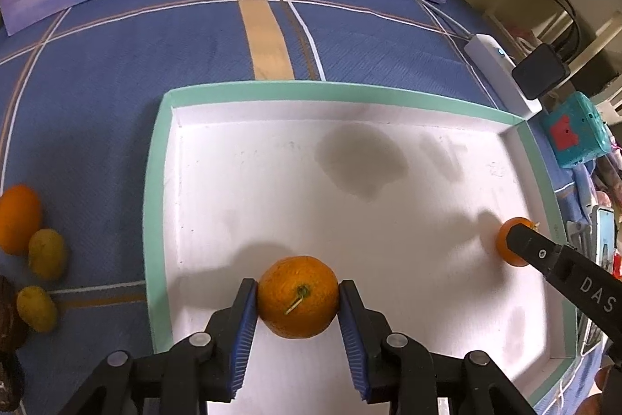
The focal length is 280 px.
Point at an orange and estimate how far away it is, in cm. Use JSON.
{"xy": [299, 290], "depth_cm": 10.5}
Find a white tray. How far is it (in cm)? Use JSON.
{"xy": [395, 186], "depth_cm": 16.5}
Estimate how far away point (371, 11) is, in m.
0.229
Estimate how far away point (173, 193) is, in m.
0.133
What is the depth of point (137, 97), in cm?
14.8
